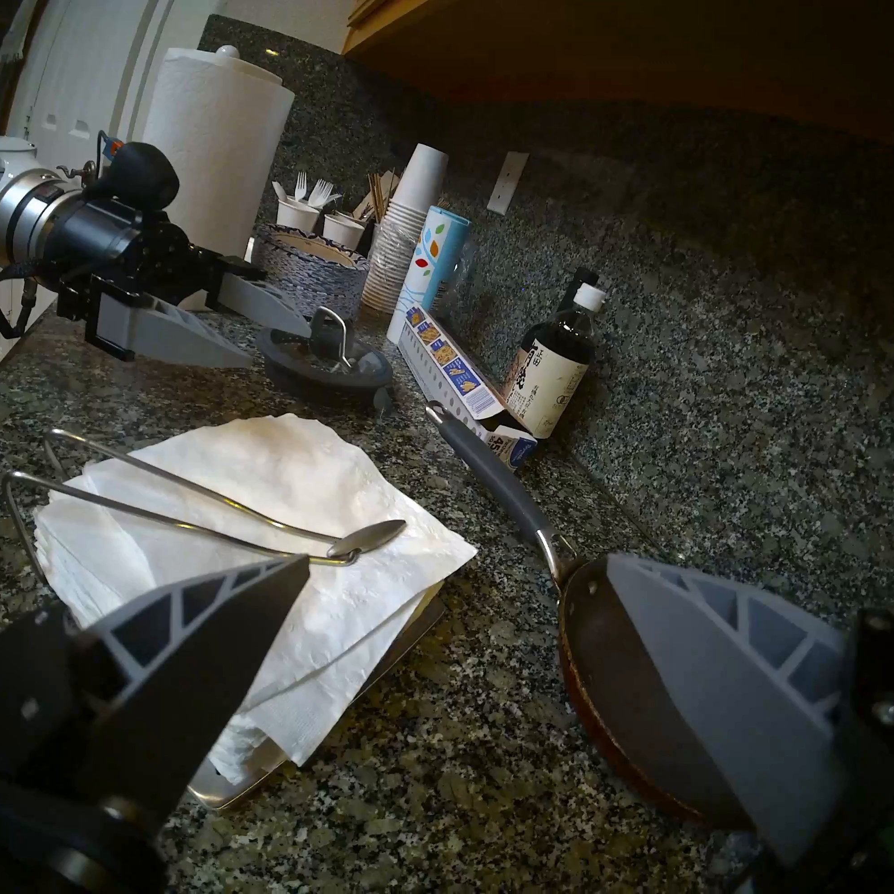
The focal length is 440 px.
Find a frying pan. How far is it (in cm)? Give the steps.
Location: (617, 693)
Endpoints: (488, 447), (692, 820)
Size in the image = √((692 - 488)² + (820 - 447)²) = 425 px
Real size ≈ 27.6 cm
Depth = focal length × real size / size in the image = 440 × 27.6 / 425 = 28.6 cm
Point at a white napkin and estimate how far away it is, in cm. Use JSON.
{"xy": [289, 467], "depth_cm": 27.4}
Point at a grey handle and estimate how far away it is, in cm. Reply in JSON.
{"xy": [473, 451], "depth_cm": 35.6}
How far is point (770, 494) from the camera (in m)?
0.370
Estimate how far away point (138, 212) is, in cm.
23.8
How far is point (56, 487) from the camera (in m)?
0.191
